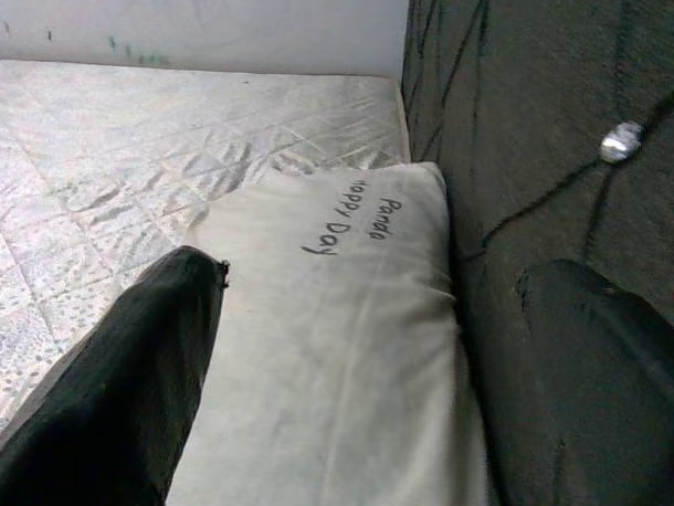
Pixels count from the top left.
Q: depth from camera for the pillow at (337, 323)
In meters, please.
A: Approximately 0.335 meters.
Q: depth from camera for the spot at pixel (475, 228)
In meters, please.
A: Approximately 0.414 meters.
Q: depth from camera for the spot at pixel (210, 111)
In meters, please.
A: Approximately 1.055 meters.
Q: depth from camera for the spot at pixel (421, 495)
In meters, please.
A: Approximately 0.252 meters.
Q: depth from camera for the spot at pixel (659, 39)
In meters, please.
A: Approximately 0.182 meters.
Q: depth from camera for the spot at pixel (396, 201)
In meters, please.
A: Approximately 0.489 meters.
